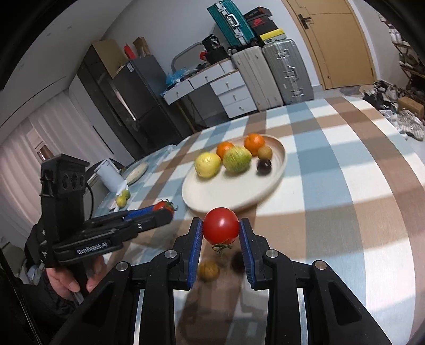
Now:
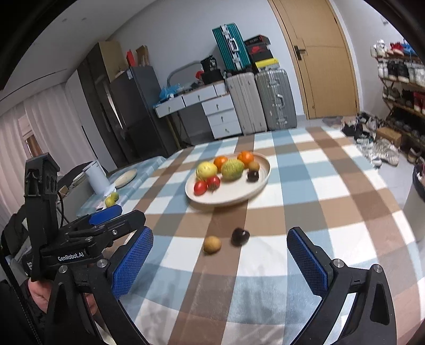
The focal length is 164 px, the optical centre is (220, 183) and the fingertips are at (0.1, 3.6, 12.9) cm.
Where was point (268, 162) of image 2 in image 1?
[282, 146]
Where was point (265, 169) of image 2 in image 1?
[279, 155]
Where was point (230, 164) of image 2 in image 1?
[232, 154]
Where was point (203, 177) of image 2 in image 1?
[203, 173]
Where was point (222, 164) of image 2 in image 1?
[224, 153]
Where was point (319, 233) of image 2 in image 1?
[351, 258]
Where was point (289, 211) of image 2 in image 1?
[313, 221]
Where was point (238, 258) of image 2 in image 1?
[239, 290]
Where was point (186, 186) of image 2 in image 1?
[183, 186]
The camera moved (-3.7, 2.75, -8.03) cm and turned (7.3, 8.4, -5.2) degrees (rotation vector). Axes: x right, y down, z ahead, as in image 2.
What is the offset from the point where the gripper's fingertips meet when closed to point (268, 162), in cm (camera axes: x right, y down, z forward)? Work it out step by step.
In image 1: (282, 146)
Lens distortion: too large to triangulate
Depth by eye ≈ 34.8 cm
Right of the camera ≈ 10.6 cm
Down from the camera ≈ -4.7 cm
From the fingertips = (right, down, depth) − fingertips = (10.6, -4.7, 34.8) − (0.1, 3.6, 12.9) = (10.5, -8.3, 21.9) cm
If I closed now, would that point be between the fingertips? no
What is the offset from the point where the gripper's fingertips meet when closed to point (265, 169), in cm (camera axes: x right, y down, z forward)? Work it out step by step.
In image 1: (279, 155)
Lens distortion: small
Corrected for the turn = (279, 155) rotated by (-7.3, -8.4, 5.2) degrees = (254, 181)
Disparity in y = 181 − 169 = 12 px
Pixels from centre = 181 − 183 = -2 px
Depth = (focal length × move down − pixels from centre × move ahead) ÷ disparity = (164 × 2.75 − (-2) × (-8.03)) ÷ 12 = (451 − 16.06) ÷ 12 = 434.94 ÷ 12 = 36.2 cm
Right of the camera ≈ 10.3 cm
Down from the camera ≈ -3.3 cm
From the fingertips = (right, down, depth) − fingertips = (10.3, -3.3, 36.2) − (0.1, 3.6, 12.9) = (10.2, -6.9, 23.3) cm
If I closed now, would that point be between the fingertips? no
